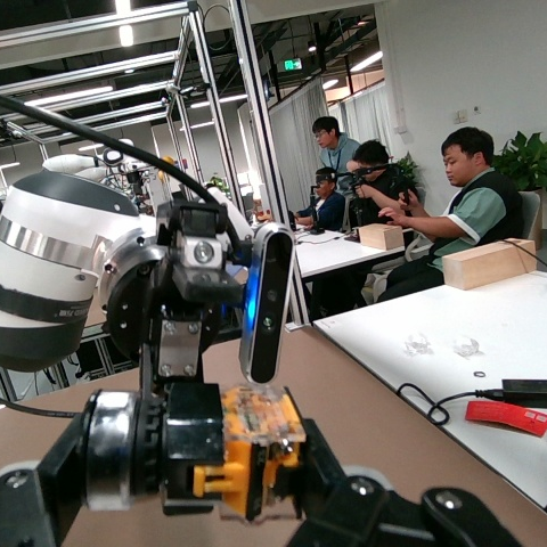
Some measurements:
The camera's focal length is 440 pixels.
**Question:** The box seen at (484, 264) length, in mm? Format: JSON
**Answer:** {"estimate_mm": 243}

